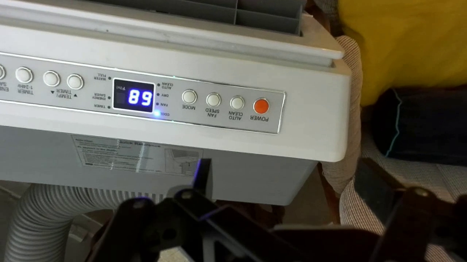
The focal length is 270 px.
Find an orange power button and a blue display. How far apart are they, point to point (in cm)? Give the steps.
Orange power button: at (261, 104), depth ≈ 28.9 cm
Blue display: at (133, 93), depth ≈ 27.7 cm
Offset in the image plane ≈ 13.4 cm
Depth offset = 28.9 - 27.7 = 1.2 cm
Total distance = √(offset in the image plane² + depth offset²) = √(13.4² + 1.2²) = 13.5 cm
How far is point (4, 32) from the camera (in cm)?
25.5
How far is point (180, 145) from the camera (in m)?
0.296
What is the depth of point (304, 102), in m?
0.293
